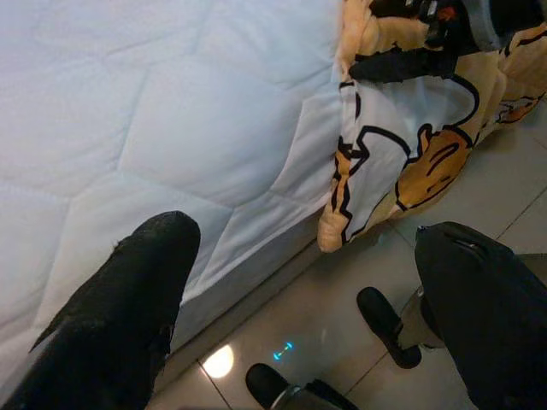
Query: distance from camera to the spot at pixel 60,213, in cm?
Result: 22.2 centimetres
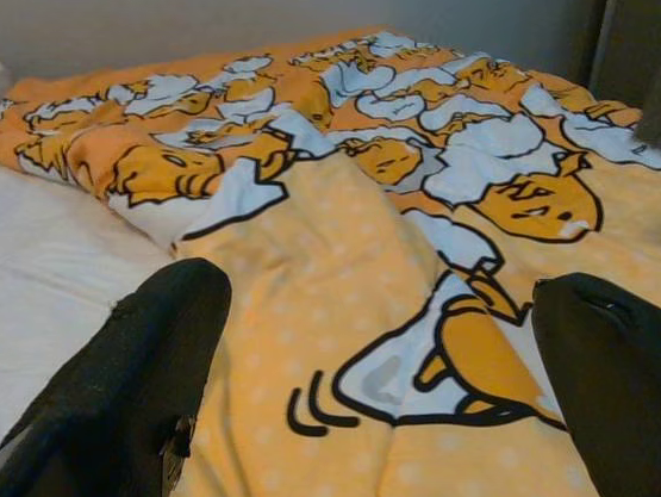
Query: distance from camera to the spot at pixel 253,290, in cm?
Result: 35.6 centimetres
